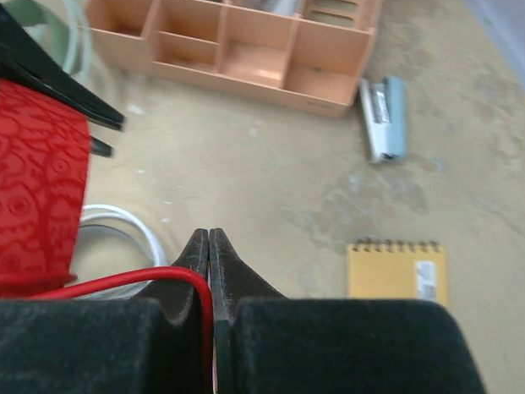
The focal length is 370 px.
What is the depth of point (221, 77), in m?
0.44
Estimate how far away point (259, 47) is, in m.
0.46
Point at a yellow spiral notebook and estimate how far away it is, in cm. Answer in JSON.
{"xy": [396, 269], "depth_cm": 41.1}
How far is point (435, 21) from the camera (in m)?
0.47
